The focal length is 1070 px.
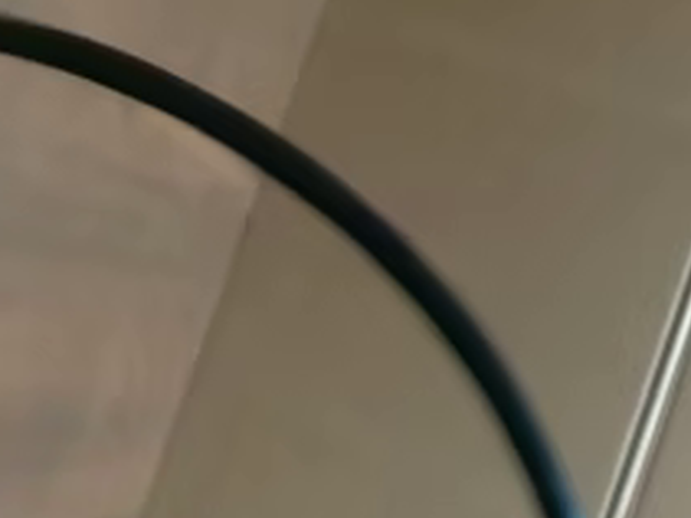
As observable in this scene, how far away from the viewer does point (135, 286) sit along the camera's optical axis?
3.092 feet

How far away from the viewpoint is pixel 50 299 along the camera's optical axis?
33.22 inches

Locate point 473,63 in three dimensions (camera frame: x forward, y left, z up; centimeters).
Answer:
(101.7, -12.5, 19.0)

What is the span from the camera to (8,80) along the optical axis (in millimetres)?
716

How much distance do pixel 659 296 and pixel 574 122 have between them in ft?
0.580

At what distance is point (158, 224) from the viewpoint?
0.938m

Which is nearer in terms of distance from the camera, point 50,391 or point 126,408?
point 50,391

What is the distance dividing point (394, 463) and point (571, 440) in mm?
169

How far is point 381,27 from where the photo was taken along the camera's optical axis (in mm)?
1053

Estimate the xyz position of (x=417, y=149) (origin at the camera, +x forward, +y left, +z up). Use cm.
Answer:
(103.3, -7.2, 10.8)

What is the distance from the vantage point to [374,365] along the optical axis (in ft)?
3.398

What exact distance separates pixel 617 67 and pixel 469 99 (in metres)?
0.143

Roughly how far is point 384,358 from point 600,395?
206mm

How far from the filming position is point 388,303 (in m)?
1.034

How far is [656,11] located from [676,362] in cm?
32.0

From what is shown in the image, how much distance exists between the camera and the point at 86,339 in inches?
35.56

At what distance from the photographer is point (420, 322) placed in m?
1.023

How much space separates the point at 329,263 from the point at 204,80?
0.763ft

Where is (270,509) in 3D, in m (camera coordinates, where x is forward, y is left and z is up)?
(1.064, 0.070, -0.239)
